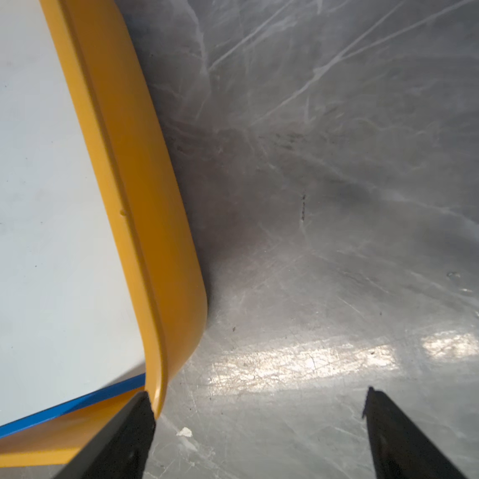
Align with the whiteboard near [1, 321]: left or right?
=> left
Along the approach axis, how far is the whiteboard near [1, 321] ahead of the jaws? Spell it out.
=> seven centimetres
